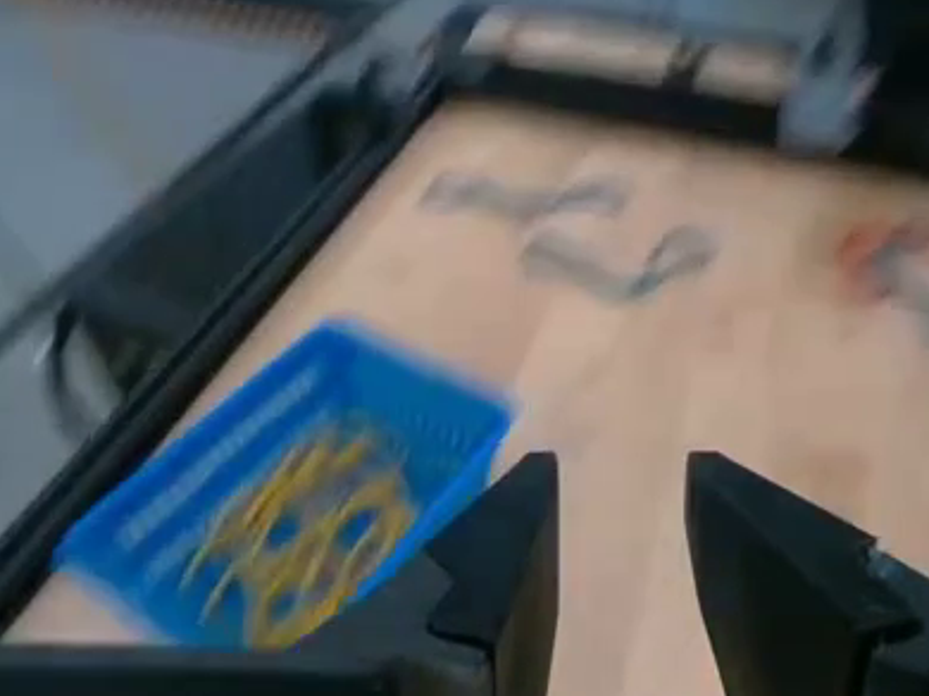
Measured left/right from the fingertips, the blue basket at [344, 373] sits 0.114 m left.
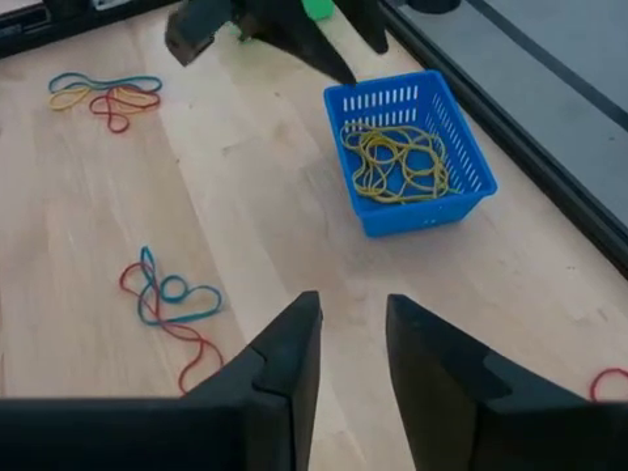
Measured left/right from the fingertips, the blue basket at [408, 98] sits 0.081 m right.
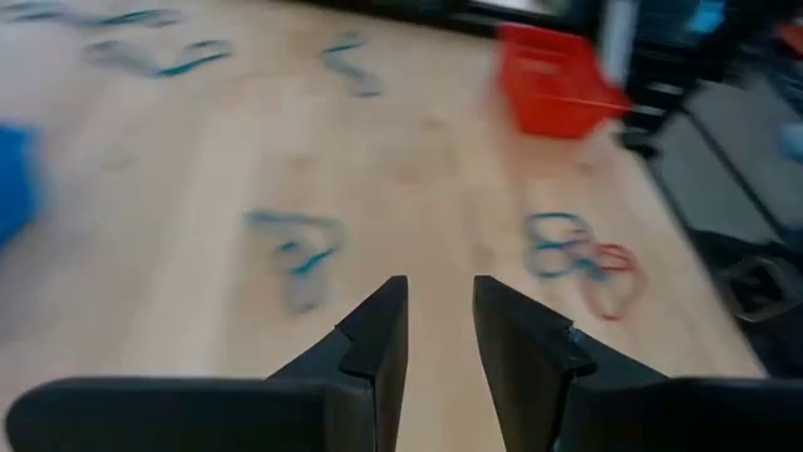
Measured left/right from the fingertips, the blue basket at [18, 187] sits 0.251 m left.
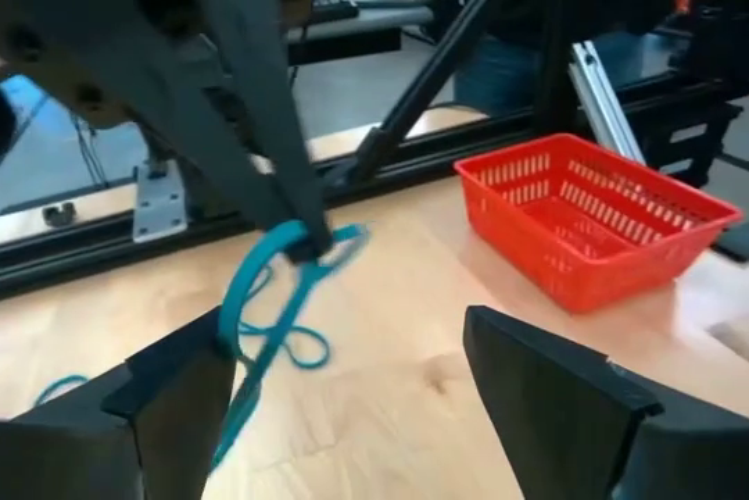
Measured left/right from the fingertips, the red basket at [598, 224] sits 0.220 m right.
